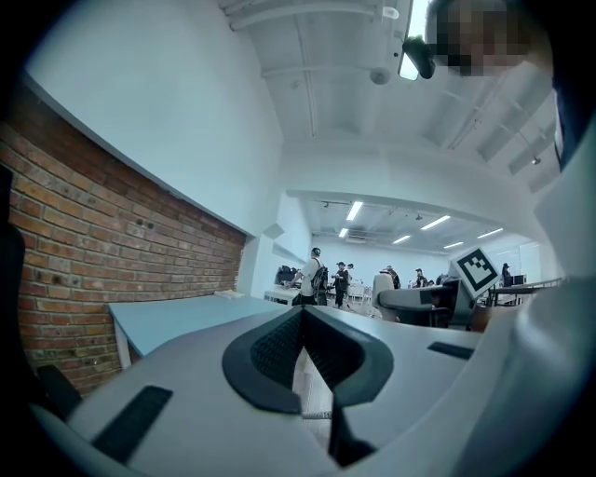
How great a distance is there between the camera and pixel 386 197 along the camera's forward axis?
158.8 cm

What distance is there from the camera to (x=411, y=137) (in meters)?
1.63

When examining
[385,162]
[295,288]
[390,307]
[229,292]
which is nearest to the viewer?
[390,307]

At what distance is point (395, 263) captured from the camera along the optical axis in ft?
16.60

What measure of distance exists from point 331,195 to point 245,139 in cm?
121.1

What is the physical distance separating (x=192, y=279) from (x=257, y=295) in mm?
867

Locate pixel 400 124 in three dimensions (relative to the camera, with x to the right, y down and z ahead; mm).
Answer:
(1515, -1682, 1492)

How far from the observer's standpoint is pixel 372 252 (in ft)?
17.40

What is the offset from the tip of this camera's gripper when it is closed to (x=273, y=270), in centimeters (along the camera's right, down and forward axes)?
(-51.6, 60.7, 254.8)

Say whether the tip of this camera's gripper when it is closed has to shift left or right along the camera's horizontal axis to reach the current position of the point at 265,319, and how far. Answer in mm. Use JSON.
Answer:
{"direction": "left", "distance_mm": 30}

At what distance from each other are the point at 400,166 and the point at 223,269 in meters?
2.61

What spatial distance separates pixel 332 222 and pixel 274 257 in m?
3.11

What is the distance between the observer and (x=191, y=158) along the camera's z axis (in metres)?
0.66

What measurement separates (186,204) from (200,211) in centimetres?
14.1

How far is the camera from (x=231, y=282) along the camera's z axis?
55.52 inches

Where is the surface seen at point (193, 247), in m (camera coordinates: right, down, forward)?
(-0.796, 0.080, 0.907)

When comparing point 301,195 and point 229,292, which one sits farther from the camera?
point 301,195

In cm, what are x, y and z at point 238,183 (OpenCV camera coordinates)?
(-54.5, -48.3, 116.4)

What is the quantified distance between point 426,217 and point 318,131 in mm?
3915

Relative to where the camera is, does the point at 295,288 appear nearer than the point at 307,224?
Yes

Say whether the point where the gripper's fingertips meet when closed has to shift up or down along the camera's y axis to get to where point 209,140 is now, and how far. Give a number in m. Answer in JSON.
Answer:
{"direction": "up", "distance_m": 0.710}

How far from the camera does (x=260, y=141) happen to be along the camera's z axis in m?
1.38

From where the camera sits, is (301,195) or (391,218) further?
(391,218)

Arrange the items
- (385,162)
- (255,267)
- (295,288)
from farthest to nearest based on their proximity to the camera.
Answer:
1. (295,288)
2. (385,162)
3. (255,267)

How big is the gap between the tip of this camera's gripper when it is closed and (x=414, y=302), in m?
0.15

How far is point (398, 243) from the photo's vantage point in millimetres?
5217

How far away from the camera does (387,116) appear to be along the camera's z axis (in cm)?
145.7
